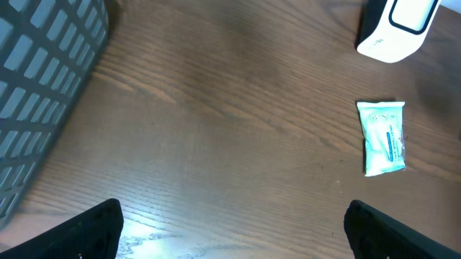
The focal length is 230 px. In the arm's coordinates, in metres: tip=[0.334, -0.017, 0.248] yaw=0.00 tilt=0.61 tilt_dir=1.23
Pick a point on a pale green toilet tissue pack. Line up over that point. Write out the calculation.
Pale green toilet tissue pack: pixel (379, 114)
Going straight down, the gripper lands at: (190, 172)
Gap right in the image ≈ 0.339 m
Gap up in the image ≈ 0.106 m
Image right, in the arm's axes = (cos(yaw), sin(yaw)) = (cos(0.00), sin(0.00)) = (1.000, 0.000)
Image up, in the arm's axes = (-sin(yaw), cos(yaw)) = (0.000, 1.000)
Move = gap right · image right + gap up · image up = 0.339 · (1.000, 0.000) + 0.106 · (0.000, 1.000) = (0.339, 0.106) m
Target = tip + move = (0.334, -0.017) + (0.339, 0.106) = (0.673, 0.089) m
Distance to move = √(0.339² + 0.106²) = 0.355 m
Lined up already (within 0.02 m)? 0.355 ≥ 0.02, so no
